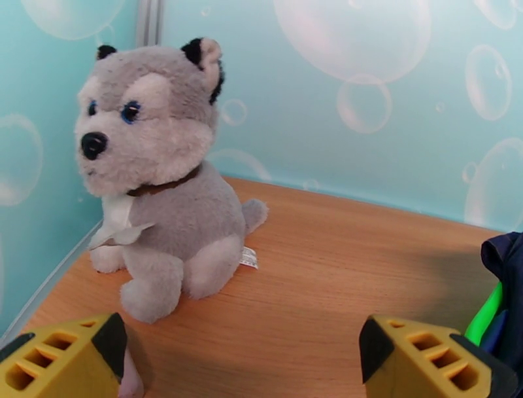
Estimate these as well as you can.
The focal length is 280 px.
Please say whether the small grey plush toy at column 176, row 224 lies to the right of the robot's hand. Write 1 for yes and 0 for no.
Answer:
0
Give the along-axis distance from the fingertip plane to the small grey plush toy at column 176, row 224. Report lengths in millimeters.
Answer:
108 millimeters forward.
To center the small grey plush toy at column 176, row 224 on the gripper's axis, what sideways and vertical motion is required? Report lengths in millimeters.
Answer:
52 millimeters left, 21 millimeters down.
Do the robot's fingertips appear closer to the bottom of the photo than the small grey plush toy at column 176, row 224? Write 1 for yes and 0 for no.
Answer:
1.
